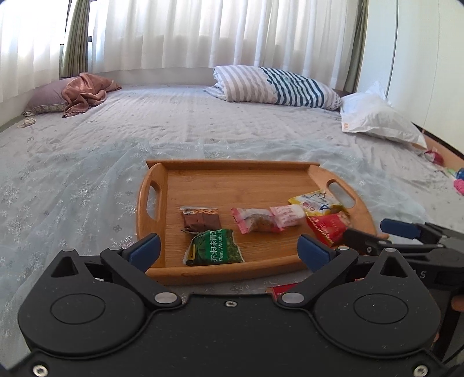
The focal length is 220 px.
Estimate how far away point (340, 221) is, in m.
0.274
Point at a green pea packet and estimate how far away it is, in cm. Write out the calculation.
Pixel: (213, 248)
Endpoints: (187, 249), (236, 245)
Size in pixels = √((236 − 187)² + (249 − 245)²) = 49 px
Actual size ≈ 5.8 cm
Distance = focal length × actual size / size in pixels = 220 × 5.8 / 49 = 26.0 cm
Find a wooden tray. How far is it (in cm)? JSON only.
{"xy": [241, 174], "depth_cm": 42.5}
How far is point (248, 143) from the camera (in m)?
0.574
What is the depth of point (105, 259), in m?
0.079
